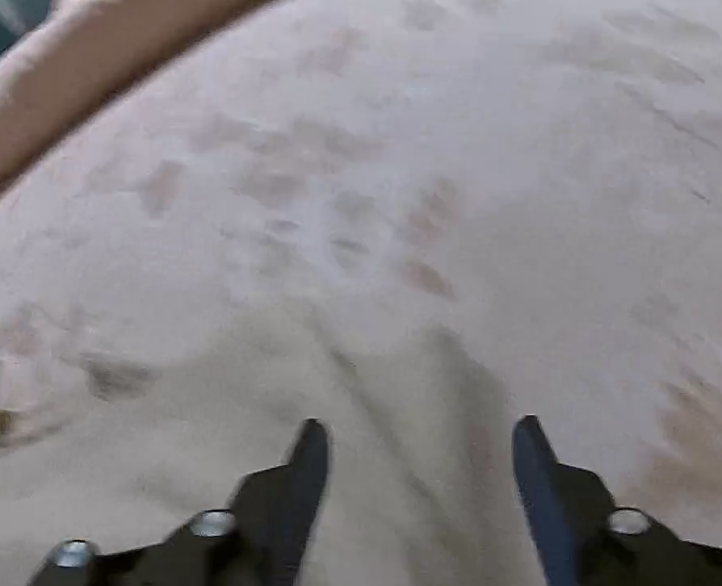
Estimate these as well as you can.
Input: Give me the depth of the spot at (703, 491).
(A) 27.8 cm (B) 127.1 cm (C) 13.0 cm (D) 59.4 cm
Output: (C) 13.0 cm
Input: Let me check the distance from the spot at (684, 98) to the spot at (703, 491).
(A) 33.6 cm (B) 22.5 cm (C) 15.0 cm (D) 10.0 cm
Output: (B) 22.5 cm
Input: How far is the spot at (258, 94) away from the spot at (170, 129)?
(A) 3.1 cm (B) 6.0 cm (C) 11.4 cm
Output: (C) 11.4 cm
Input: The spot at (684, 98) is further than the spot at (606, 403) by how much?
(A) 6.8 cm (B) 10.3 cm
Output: (A) 6.8 cm
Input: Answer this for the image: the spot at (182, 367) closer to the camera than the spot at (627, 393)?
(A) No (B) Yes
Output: (A) No
